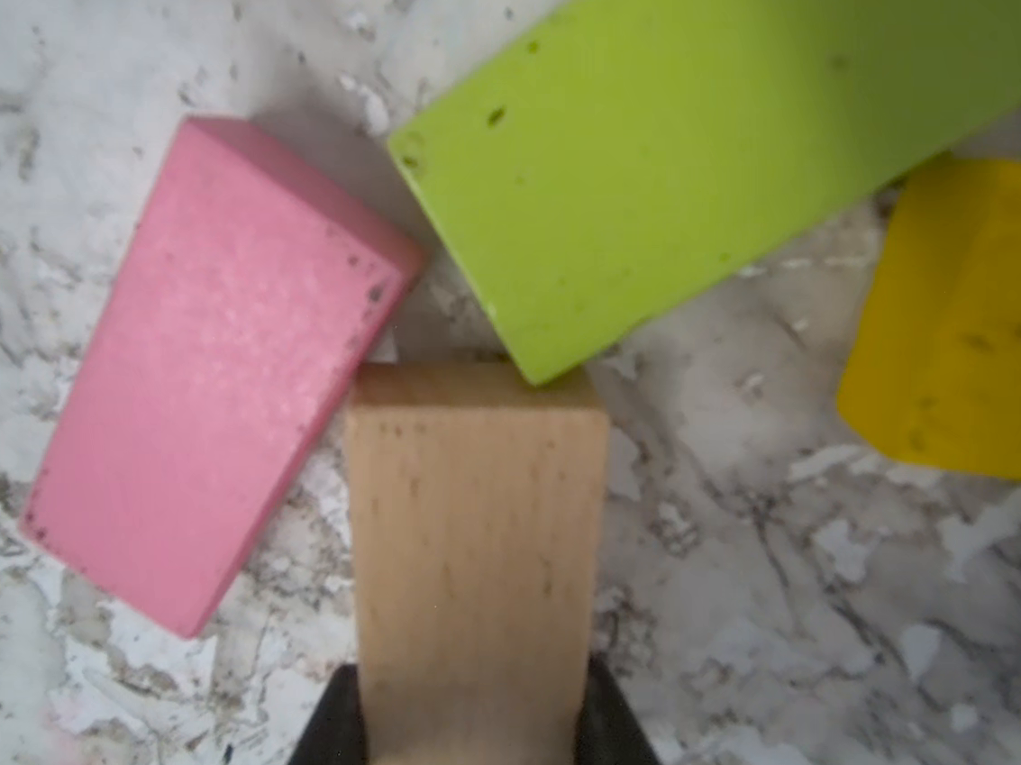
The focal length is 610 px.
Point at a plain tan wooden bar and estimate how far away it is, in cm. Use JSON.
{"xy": [513, 617], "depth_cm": 7.3}
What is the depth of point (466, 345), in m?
0.083
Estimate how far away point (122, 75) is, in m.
0.078
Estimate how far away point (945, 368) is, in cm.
6.2
